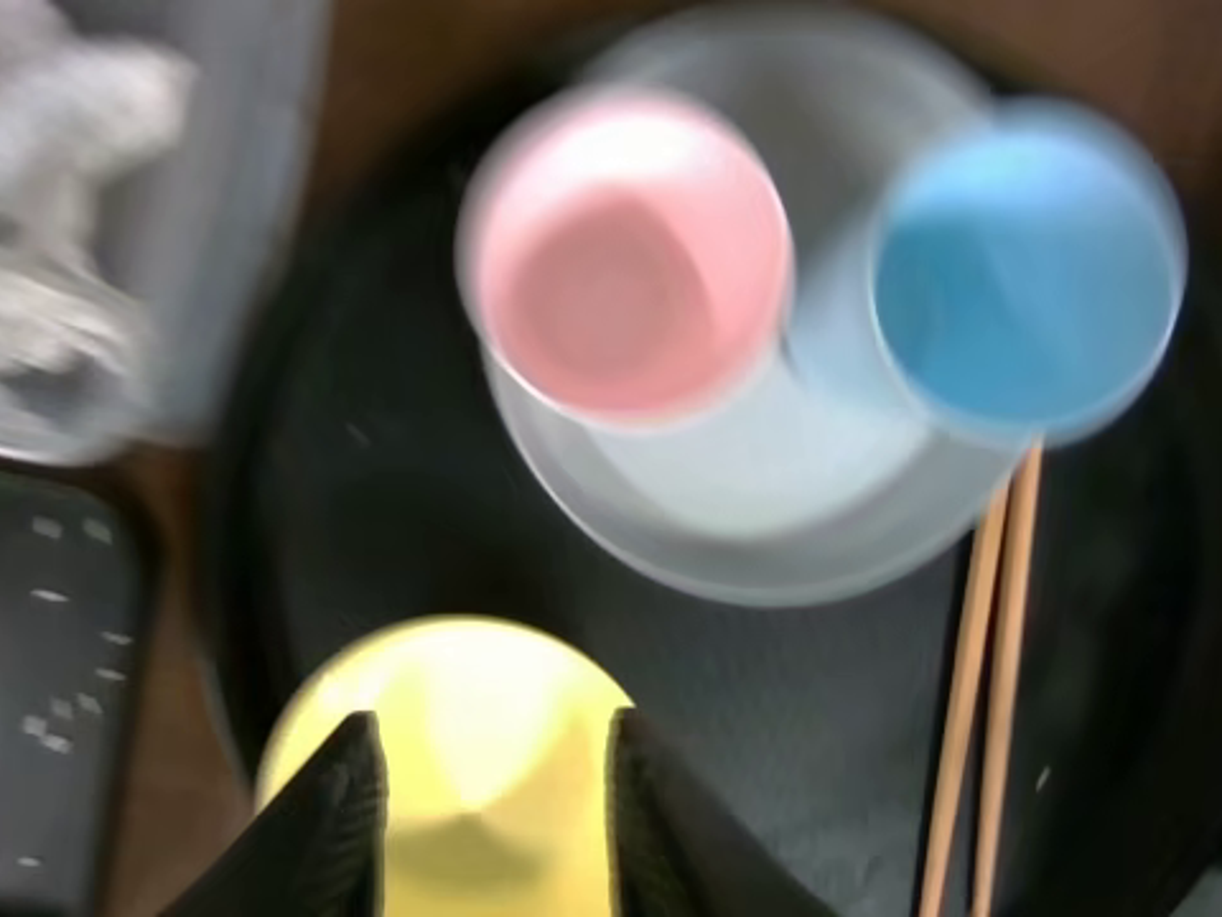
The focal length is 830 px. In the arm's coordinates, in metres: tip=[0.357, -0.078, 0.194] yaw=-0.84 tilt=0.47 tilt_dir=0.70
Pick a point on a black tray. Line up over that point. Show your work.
Black tray: at (385, 520)
Going straight down, the gripper lands at: (493, 566)
Gap right in the picture ≈ -0.037 m
Gap up in the picture ≈ 0.016 m
Picture right, in the arm's axes = (cos(yaw), sin(yaw)) = (cos(-0.84), sin(-0.84)) = (0.667, -0.745)
Picture up, in the arm's axes = (-sin(yaw), cos(yaw)) = (0.745, 0.667)
Move = gap right × picture right + gap up × picture up = -0.037 × (0.667, -0.745) + 0.016 × (0.745, 0.667) = (-0.013, 0.038) m
New position = tip + move = (0.357, -0.078) + (-0.013, 0.038) = (0.344, -0.040) m
Distance to move = √((-0.013)² + 0.038²) = 0.040 m
Lined up to begin with (within 0.02 m)? 0.040 ≥ 0.02, so no
